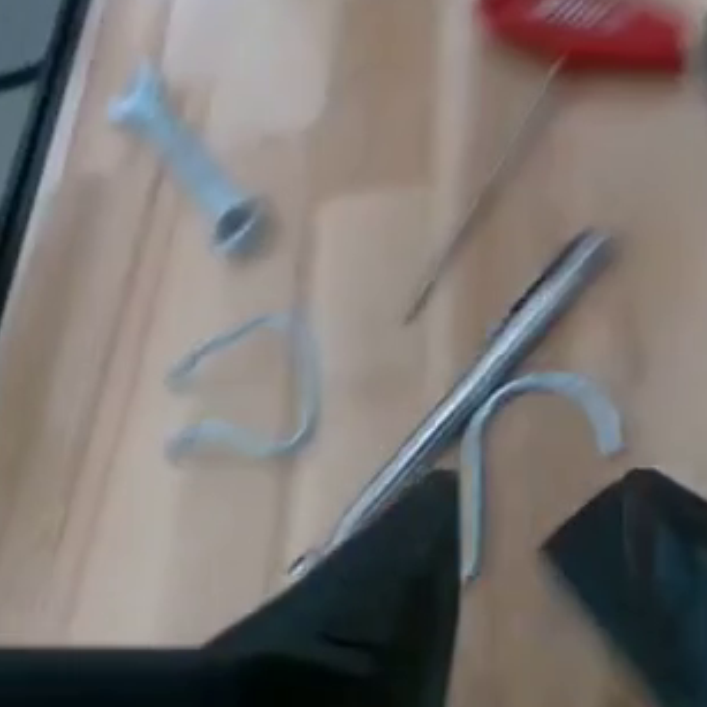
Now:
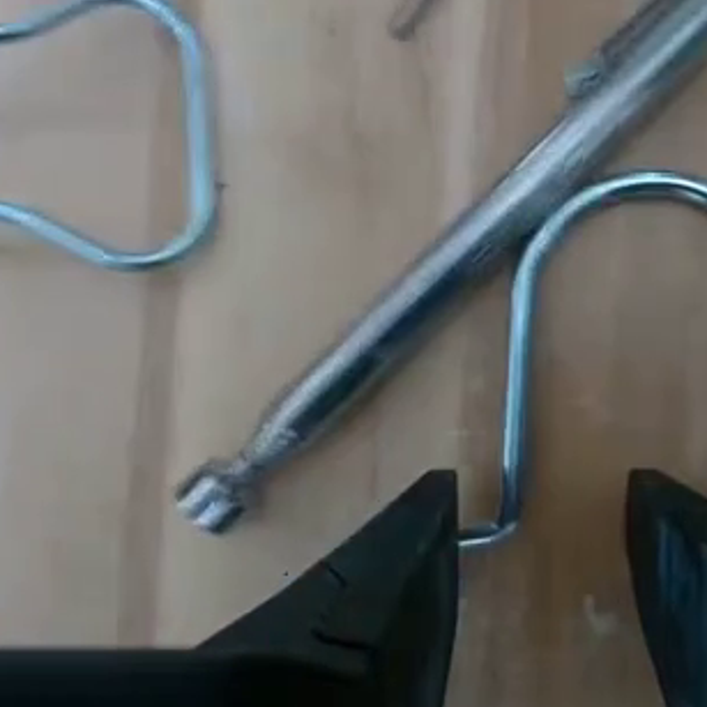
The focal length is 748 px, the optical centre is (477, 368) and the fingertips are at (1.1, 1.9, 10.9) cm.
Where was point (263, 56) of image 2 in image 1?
[338, 339]
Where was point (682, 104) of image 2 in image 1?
[552, 335]
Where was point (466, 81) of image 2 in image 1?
[441, 337]
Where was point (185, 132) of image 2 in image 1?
[298, 382]
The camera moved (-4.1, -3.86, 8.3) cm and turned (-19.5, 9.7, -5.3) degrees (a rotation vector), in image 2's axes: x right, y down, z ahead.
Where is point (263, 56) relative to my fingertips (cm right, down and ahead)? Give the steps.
Same point in image 1: (338, 339)
Lens distortion: small
Without the rotation = (338, 339) rotated by (19.5, -9.7, 5.3) degrees = (200, 40)
Shift in x = 200 - 263 = -63 px
Pixels from centre = 200 - 477 = -277 px
Depth = (focal length * move right - pixels from centre * move ahead) / shift = (748 * (-4.1) - (-277) * 8.3) / (-63) = (-3066.8 - (-2299.1)) / (-63) = -767.7 / (-63) = 12.2 cm
Right of the camera = (x - centre x) * depth / focal length = (263 - 477) * 12.2 / 748 = -3.5 cm
Down from the camera = (y - centre y) * depth / focal length = (56 - 368) * 12.2 / 748 = -5.1 cm
Offset = (right, down, depth) - fingertips = (-3.5, -5.1, 12.2) - (1.1, 1.9, 10.9) = (-4.6, -7.0, 1.3) cm
Between the fingers? no
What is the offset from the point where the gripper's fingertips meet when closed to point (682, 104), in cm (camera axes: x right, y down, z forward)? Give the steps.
Same point in image 1: (552, 335)
Lens distortion: small
Without the rotation = (552, 335) rotated by (19.5, -9.7, 5.3) degrees = (440, 67)
Shift in x = 440 - 682 = -242 px
Pixels from centre = 440 - 477 = -37 px
Depth = (focal length * move right - pixels from centre * move ahead) / shift = (748 * (-4.1) - (-37) * 8.3) / (-242) = (-3066.8 - (-307.1)) / (-242) = -2759.7 / (-242) = 11.4 cm
Right of the camera = (x - centre x) * depth / focal length = (682 - 477) * 11.4 / 748 = 3.1 cm
Down from the camera = (y - centre y) * depth / focal length = (104 - 368) * 11.4 / 748 = -4.0 cm
Offset = (right, down, depth) - fingertips = (3.1, -4.0, 11.4) - (1.1, 1.9, 10.9) = (2.0, -5.9, 0.5) cm
Between the fingers? no
